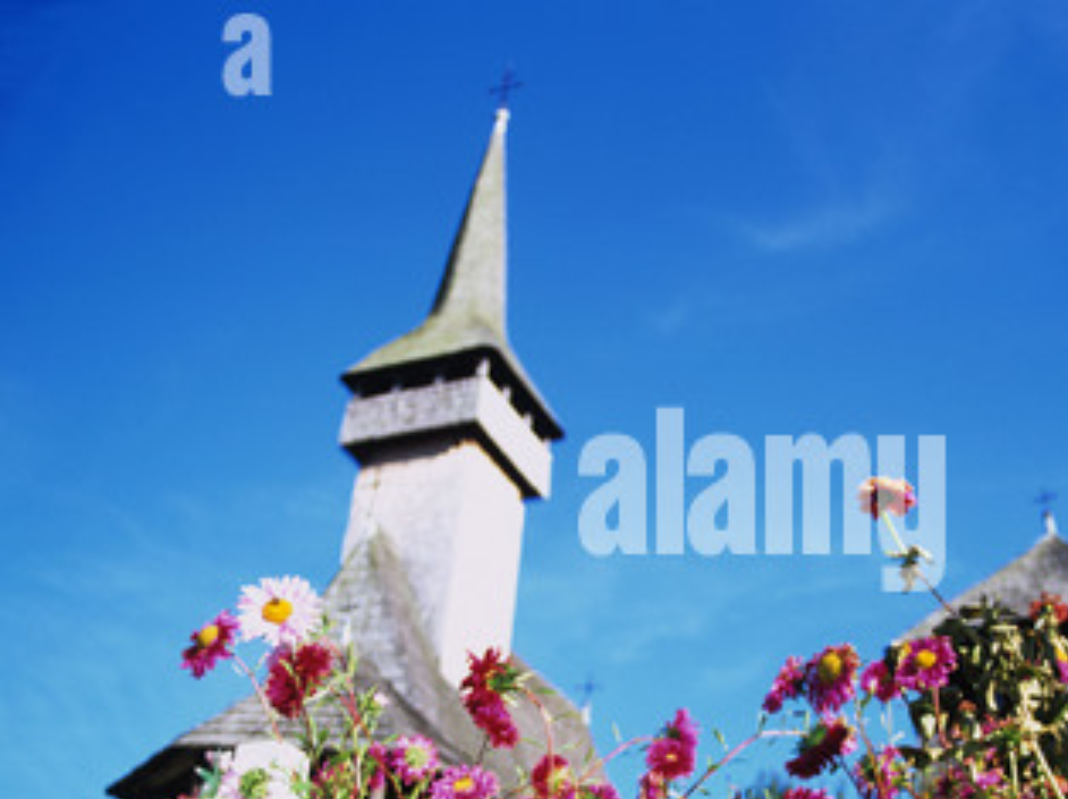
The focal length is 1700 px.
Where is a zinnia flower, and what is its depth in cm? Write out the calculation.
Location: (491, 698)
Opposite edges: (484, 654), (501, 746)
Apparent span = sqrt((501 - 484)^2 + (746 - 654)^2) = 94 px
Actual span ≈ 7.0 cm
Distance from the camera = focal length * actual span / apparent span = 1700 * 7.0 / 94 = 126.6 cm
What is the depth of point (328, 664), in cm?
130.5
